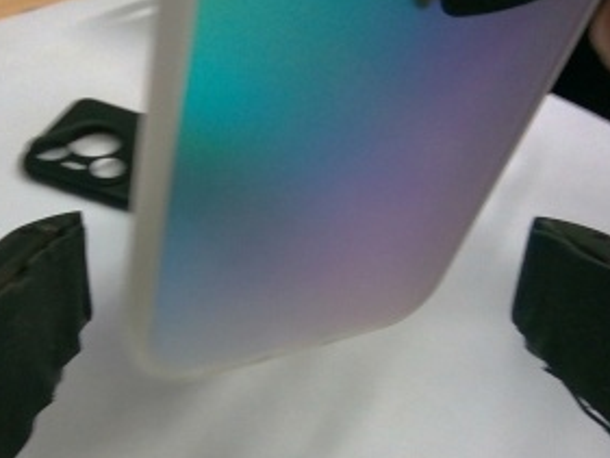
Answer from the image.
At what distance from the camera does the surface at [350, 454] appear?
1) 127.3 cm
2) 37.9 cm
3) 69.5 cm
4) 20.7 cm
Answer: 4
At what distance from the camera does the surface at [311, 361] appear?
1) 47.0 cm
2) 23.0 cm
Answer: 2
At what distance from the camera does the surface at [140, 118] appear?
1) 46.3 cm
2) 29.7 cm
Answer: 2
At what distance from the camera does the surface at [105, 157] appear?
1) 55.8 cm
2) 26.8 cm
Answer: 2
